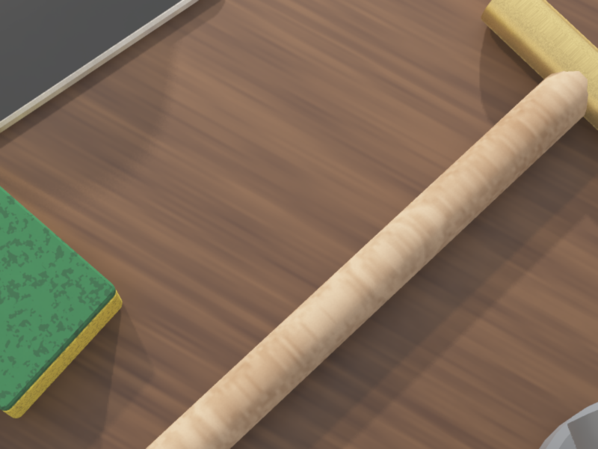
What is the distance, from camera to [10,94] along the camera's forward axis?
2.113 ft

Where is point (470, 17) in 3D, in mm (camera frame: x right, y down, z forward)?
(83, -100, 665)

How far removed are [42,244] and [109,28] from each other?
11.6cm

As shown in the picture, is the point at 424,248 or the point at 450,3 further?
the point at 450,3

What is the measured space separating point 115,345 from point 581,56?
9.84 inches

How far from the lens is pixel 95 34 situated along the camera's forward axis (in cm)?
65.2

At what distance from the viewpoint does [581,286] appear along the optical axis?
631mm

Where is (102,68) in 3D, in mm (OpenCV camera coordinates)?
(-94, -74, 657)

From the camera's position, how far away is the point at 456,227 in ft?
2.025

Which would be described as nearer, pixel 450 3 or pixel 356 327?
pixel 356 327

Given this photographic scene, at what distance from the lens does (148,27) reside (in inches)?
25.78

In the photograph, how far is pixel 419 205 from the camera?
0.616 m

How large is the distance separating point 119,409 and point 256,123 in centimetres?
14.7

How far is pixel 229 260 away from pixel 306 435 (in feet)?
0.287

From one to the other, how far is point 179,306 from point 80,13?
0.489ft

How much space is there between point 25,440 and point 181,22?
0.210 meters

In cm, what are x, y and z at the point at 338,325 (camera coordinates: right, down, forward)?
(1.7, 4.4, 60.1)

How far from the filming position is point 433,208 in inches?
24.14

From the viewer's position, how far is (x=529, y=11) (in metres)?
0.638

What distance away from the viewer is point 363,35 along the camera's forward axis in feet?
2.173
